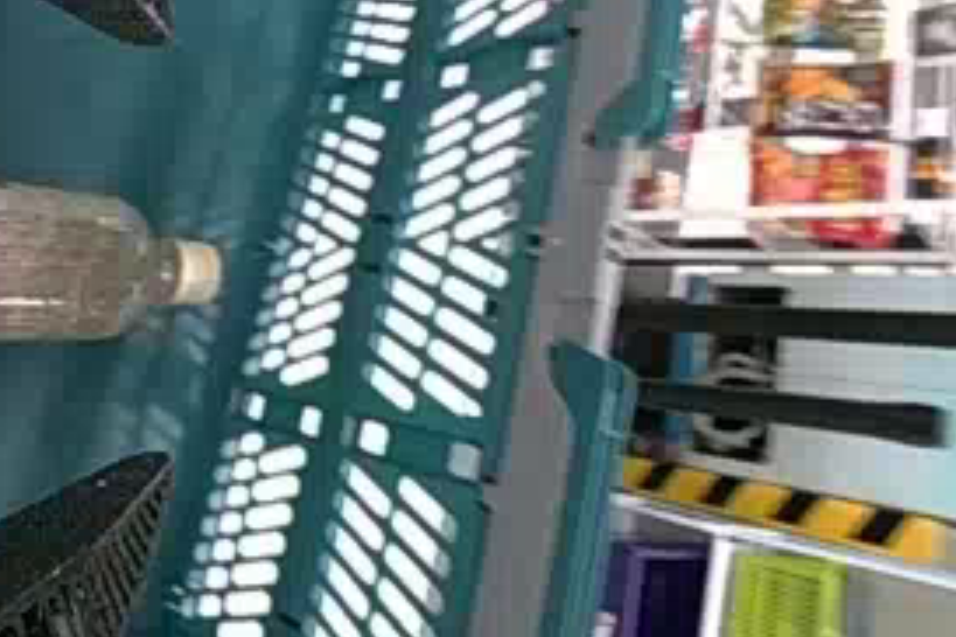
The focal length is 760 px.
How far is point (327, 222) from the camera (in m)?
0.40
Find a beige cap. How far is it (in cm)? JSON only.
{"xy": [197, 271], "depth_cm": 35.8}
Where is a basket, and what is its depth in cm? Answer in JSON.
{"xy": [393, 421], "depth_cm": 32.0}
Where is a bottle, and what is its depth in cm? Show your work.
Position in the image: (57, 278)
Edges: (41, 338), (46, 191)
Size in pixels = √((46 - 41)² + (338 - 191)²) = 147 px
Physical size ≈ 5.8 cm
Depth = focal length · physical size / size in pixels = 760 · 5.8 / 147 = 30.0 cm
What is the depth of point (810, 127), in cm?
128.7
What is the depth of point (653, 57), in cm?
28.5
